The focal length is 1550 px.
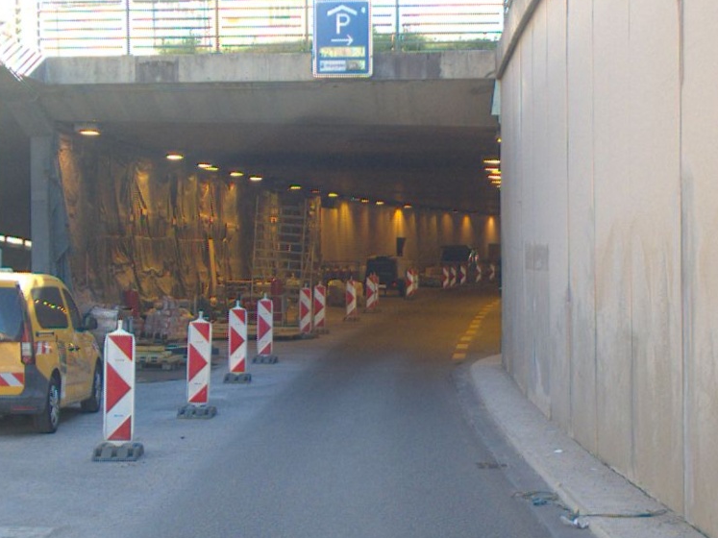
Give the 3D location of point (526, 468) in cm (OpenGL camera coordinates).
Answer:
(157, -179, -1456)

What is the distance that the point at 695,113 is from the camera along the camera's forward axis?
1031 centimetres

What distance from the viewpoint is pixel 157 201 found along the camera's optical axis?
1622 inches

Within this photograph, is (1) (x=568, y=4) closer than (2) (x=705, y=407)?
No

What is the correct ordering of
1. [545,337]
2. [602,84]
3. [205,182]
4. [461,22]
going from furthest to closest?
1. [205,182]
2. [461,22]
3. [545,337]
4. [602,84]

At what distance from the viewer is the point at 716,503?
9.90 metres

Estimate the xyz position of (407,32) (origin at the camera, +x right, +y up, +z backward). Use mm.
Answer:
(975, 4575, -31683)

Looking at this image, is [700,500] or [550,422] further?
[550,422]

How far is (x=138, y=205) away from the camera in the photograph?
127ft

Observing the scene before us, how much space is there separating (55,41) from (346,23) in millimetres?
5525

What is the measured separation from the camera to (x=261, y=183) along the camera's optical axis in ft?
186

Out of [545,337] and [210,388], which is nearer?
[545,337]

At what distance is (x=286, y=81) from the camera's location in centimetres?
2873

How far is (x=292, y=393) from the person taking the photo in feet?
77.2

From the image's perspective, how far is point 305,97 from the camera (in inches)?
1162

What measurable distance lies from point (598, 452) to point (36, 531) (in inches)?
248

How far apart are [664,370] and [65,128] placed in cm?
2139

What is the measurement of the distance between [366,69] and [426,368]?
5331 millimetres

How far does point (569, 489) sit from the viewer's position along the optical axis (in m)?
12.7

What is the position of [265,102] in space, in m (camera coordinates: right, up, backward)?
(-1.78, 3.02, -29.69)

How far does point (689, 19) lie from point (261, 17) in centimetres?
2465

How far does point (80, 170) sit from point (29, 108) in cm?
354

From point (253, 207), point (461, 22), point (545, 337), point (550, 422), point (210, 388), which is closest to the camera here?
point (550, 422)
